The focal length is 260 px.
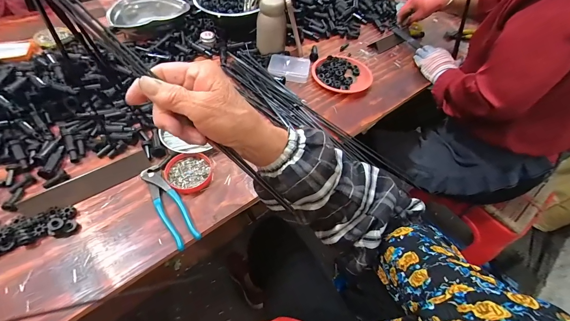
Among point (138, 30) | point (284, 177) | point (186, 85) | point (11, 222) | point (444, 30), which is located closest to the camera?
point (186, 85)

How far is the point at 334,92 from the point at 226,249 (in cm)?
90.4

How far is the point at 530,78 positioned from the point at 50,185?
0.904 metres

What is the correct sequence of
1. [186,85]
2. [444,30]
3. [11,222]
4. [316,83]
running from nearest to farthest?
[186,85] → [11,222] → [316,83] → [444,30]

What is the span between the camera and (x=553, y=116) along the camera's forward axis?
0.535 meters

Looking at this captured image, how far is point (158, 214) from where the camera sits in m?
0.432

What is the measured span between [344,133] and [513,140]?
49.7 centimetres

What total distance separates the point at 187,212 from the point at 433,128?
2.618ft

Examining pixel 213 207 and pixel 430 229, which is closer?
pixel 430 229

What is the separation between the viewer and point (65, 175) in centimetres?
46.6

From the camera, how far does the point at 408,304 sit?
0.243m

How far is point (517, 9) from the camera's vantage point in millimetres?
494

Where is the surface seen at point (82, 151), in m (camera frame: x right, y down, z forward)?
(-0.385, -0.017, 0.501)

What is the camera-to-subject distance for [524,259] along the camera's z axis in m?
1.249

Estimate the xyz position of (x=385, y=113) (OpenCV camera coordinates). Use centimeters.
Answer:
(24.5, -11.5, 64.3)

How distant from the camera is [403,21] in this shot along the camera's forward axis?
856 mm

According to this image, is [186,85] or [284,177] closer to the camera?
[186,85]

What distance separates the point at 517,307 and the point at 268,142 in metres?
0.232

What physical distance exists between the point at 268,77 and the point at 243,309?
868 mm

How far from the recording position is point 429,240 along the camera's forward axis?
268 mm

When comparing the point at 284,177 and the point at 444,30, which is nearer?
the point at 284,177

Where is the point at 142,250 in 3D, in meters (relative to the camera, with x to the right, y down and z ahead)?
(-0.221, 0.140, 0.409)

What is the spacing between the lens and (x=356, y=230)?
11.87 inches
